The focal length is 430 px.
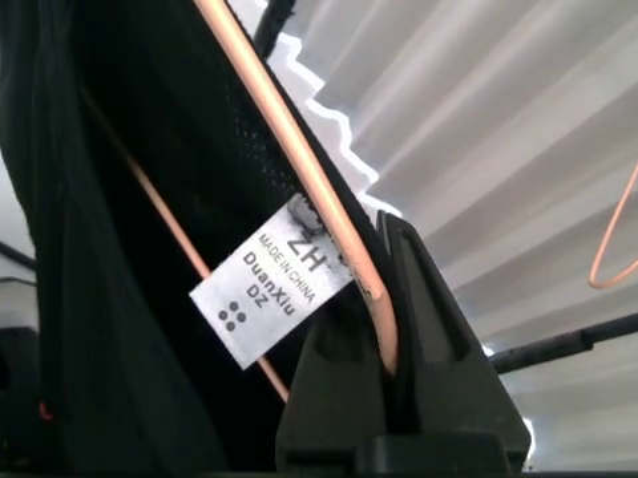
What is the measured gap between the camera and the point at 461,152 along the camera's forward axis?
1.229 meters

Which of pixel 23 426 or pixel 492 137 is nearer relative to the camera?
pixel 23 426

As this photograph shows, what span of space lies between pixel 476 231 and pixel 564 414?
57.9 cm

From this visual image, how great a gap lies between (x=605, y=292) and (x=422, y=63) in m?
0.799

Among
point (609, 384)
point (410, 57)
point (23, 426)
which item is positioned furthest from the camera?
point (410, 57)

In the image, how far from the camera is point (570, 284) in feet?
3.519

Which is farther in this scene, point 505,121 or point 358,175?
point 358,175

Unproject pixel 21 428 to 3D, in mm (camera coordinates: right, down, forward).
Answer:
(-411, 263, 608)

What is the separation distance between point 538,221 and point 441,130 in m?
0.381

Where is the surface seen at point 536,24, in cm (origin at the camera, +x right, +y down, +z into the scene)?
(51.0, -50.2, 97.3)

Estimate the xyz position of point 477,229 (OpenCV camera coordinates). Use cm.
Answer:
(47.2, -2.9, 124.8)

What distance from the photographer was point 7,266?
2.954ft

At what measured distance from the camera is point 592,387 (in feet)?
3.608

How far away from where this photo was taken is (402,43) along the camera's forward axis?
4.234ft

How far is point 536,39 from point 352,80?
63.4 cm

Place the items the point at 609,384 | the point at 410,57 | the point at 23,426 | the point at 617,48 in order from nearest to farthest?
1. the point at 23,426
2. the point at 617,48
3. the point at 609,384
4. the point at 410,57

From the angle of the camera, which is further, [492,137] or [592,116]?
[492,137]

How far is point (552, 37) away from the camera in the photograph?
3.133 feet

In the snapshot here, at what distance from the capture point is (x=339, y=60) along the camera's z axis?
1484mm

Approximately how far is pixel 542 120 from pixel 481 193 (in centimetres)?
25.7

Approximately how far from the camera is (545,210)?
3.535 ft

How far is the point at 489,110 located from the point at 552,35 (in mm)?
228

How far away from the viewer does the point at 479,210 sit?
4.024 ft
